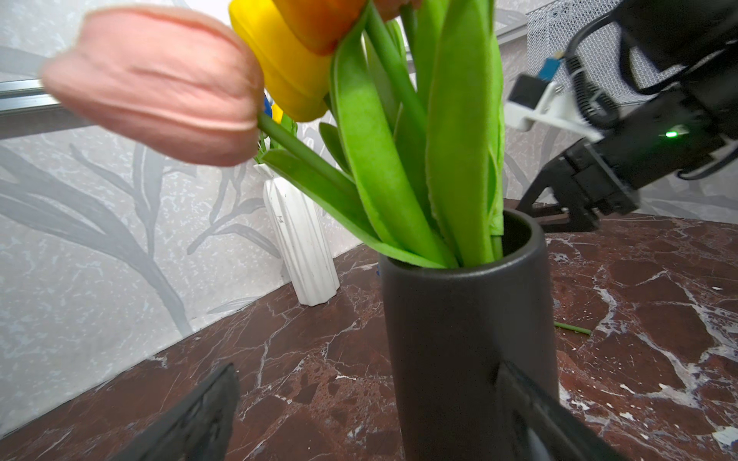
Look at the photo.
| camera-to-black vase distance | 3.4 inches. |
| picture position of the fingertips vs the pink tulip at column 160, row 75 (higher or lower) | Lower. |
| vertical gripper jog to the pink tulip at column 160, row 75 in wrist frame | 3.6 inches up. |
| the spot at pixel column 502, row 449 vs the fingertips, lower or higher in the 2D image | Lower. |
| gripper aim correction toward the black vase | 1.4 inches right; 0.9 inches up. |
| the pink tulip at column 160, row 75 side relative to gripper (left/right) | Left. |
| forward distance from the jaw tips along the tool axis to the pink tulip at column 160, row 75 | 0.2 inches. |
